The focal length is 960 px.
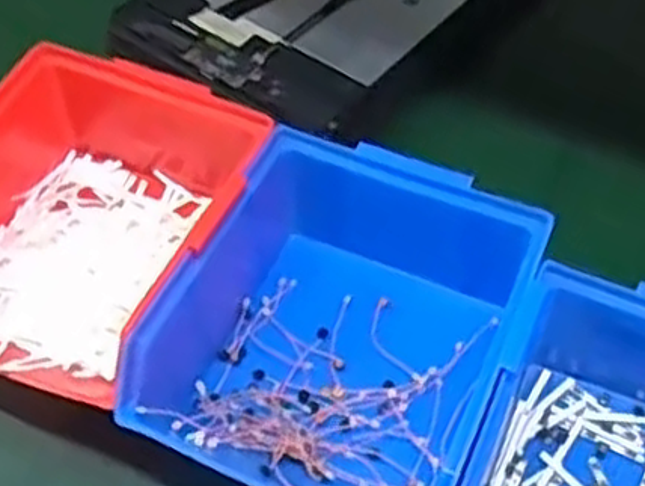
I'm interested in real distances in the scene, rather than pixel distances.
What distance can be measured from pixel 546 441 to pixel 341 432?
0.264ft

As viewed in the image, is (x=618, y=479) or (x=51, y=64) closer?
(x=618, y=479)

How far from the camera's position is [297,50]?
1.644 ft

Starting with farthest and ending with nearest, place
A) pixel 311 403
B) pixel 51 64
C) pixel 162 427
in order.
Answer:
pixel 51 64 → pixel 311 403 → pixel 162 427

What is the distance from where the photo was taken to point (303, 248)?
43.8 centimetres

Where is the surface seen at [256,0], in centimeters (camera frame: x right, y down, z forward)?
(-3.7, -13.5, 53.1)

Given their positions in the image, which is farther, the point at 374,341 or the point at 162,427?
the point at 374,341

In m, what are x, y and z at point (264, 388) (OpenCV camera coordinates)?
(-0.023, 0.058, 0.389)

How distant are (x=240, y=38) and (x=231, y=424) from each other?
227mm

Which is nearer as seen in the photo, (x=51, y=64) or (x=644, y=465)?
(x=644, y=465)

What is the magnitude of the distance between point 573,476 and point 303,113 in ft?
0.70

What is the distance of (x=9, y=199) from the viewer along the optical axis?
438 millimetres

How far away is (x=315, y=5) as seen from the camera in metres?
0.53

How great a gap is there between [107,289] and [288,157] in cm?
9.2

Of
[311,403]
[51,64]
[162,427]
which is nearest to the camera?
[162,427]

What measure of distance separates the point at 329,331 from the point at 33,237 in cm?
13.6

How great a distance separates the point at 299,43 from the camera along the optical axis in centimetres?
50.7

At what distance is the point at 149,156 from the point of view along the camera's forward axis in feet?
1.53

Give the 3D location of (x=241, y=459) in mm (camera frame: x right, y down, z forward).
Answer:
(-29, 79, 354)

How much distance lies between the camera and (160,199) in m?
0.45

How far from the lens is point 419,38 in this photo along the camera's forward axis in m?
0.51

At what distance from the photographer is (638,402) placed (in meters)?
0.39

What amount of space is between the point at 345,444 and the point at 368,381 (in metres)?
0.03
